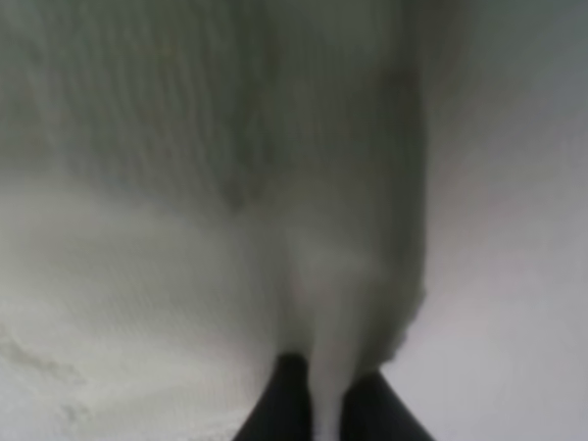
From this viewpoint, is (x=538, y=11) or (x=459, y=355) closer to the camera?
(x=538, y=11)

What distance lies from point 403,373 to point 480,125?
54 millimetres

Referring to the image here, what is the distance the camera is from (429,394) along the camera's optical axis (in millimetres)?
126

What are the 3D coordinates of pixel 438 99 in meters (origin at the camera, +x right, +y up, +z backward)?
(0.020, 0.017, -0.088)

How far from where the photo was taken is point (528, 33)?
8.2 centimetres

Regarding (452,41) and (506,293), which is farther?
(506,293)

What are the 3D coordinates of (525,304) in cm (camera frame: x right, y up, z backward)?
(4.1, -1.5, -11.1)

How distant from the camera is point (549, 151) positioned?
93 millimetres

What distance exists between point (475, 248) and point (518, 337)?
23 mm

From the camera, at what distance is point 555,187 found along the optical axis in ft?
0.317

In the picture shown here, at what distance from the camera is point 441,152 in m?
0.093

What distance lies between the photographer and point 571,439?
13.3cm

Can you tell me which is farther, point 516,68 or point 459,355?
point 459,355

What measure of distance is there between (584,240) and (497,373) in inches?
1.32

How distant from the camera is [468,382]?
0.123 metres

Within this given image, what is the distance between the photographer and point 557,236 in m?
0.102

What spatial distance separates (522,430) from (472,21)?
8.9 cm

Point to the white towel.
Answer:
(170,275)
